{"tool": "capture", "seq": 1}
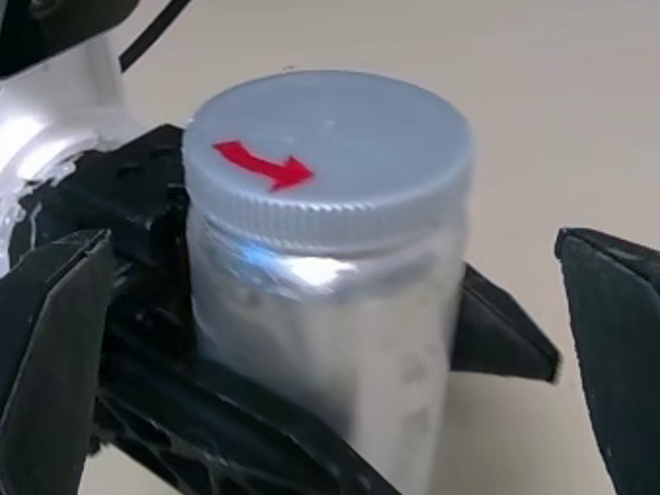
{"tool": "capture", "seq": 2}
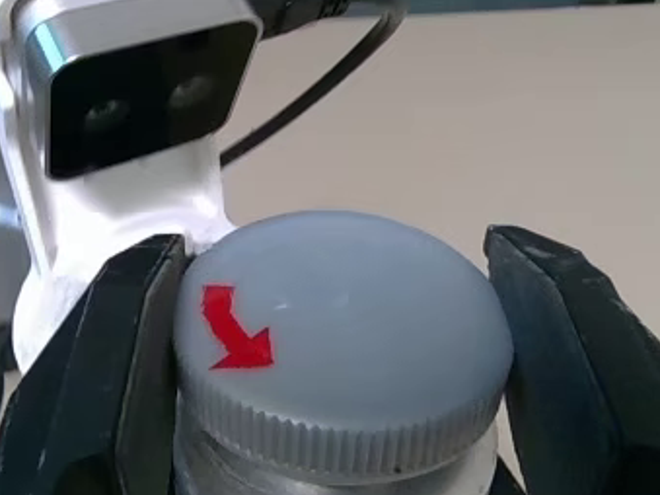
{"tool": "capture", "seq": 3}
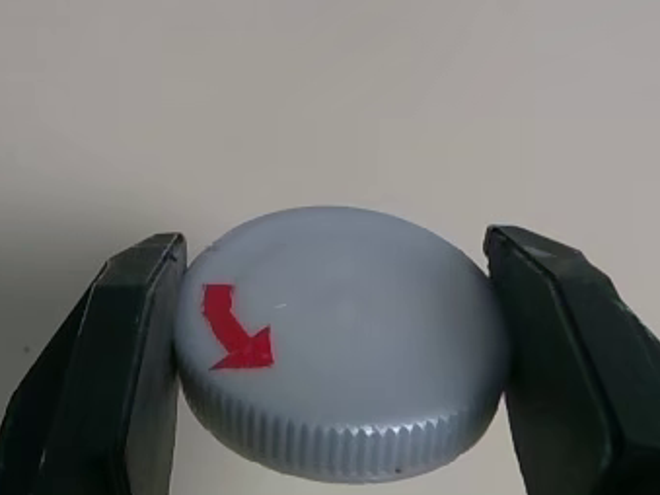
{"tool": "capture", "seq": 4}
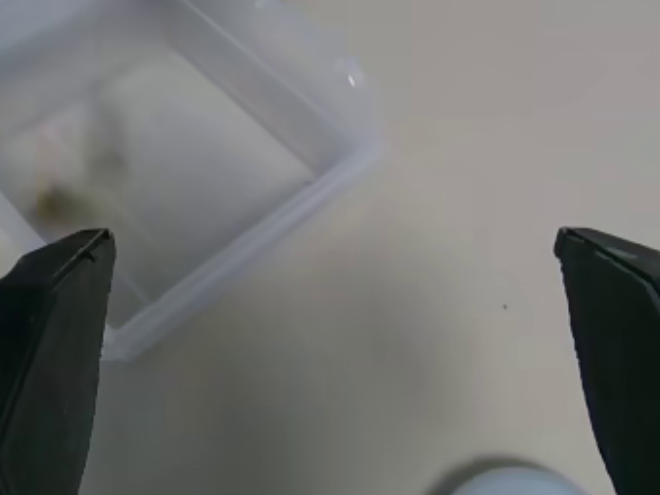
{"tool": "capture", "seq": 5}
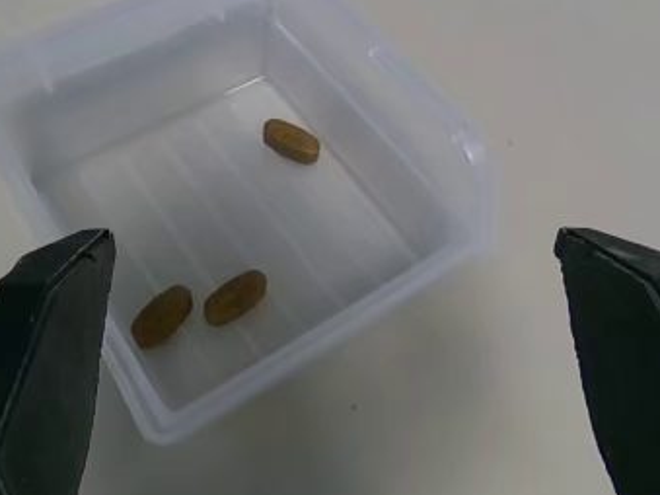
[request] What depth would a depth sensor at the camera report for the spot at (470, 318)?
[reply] around 0.184 m
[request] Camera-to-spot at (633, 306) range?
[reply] around 0.102 m
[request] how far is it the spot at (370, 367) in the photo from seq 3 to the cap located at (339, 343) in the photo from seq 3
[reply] around 0.006 m
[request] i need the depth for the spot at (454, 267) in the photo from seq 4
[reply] around 0.200 m
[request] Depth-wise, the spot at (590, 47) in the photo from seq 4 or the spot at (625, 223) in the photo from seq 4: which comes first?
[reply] the spot at (625, 223) in the photo from seq 4
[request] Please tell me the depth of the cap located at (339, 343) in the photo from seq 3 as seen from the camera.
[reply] around 0.106 m
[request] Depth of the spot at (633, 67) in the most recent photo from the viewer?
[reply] around 0.233 m
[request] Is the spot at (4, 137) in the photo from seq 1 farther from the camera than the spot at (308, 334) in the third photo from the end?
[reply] yes
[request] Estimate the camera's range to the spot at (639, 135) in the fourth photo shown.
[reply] around 0.226 m
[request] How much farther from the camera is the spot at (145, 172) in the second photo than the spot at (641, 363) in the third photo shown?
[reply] 0.077 m
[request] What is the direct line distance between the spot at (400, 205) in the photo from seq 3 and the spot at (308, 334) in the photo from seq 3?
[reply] around 0.128 m
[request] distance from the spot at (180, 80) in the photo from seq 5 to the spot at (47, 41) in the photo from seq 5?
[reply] around 0.038 m
